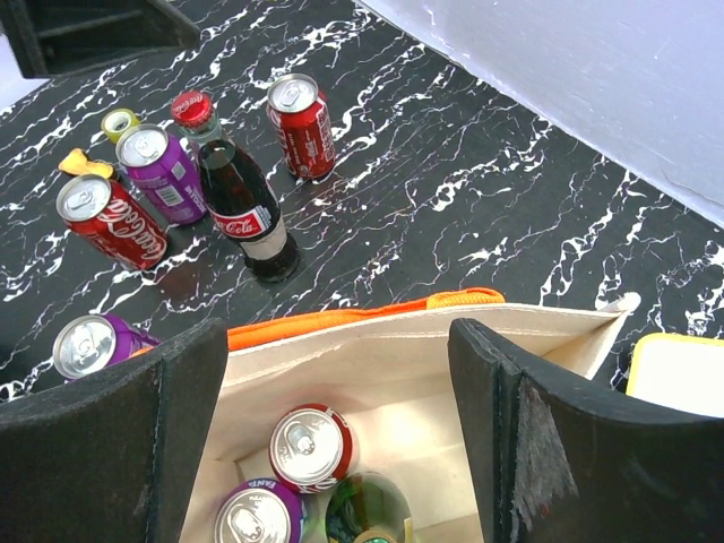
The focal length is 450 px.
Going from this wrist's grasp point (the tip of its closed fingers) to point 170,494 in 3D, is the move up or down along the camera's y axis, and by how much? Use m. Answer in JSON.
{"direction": "down", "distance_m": 0.034}

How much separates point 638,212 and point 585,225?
6.7 centimetres

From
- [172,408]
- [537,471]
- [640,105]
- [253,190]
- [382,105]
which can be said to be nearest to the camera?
[537,471]

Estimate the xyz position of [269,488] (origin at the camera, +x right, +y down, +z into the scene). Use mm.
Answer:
(-69, 157, 326)

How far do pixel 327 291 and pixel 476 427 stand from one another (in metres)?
0.389

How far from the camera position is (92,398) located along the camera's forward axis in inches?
3.04

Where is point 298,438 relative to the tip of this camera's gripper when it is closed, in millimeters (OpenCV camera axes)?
(-41, 105, 184)

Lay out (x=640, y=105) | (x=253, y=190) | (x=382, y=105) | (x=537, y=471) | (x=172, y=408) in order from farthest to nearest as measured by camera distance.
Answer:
(x=382, y=105)
(x=640, y=105)
(x=253, y=190)
(x=172, y=408)
(x=537, y=471)

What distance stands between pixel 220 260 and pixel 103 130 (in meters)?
0.280

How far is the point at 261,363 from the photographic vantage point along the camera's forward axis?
0.234 metres

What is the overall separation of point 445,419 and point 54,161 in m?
0.600

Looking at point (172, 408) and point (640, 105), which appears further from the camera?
point (640, 105)

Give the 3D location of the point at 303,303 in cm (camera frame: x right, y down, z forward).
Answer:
(-6.6, 3.1, 49.6)

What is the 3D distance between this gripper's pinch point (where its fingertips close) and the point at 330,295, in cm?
35.0

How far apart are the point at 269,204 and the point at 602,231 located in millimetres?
378

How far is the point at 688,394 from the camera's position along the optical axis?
1.271 ft

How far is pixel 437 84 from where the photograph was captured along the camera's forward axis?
0.609 m

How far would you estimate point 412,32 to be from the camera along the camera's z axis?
0.647 m

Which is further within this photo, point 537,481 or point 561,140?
point 561,140

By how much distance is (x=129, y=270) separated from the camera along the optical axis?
522 mm

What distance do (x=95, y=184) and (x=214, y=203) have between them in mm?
160

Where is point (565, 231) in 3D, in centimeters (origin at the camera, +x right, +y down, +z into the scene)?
(23.4, -5.1, 51.3)

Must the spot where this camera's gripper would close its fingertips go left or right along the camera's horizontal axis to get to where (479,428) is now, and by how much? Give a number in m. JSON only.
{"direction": "right", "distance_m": 0.039}

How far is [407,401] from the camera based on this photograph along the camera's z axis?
1.449 ft

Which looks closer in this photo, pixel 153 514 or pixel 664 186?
pixel 153 514

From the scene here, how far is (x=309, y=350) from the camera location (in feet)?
0.767

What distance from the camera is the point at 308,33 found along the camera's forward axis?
662 millimetres
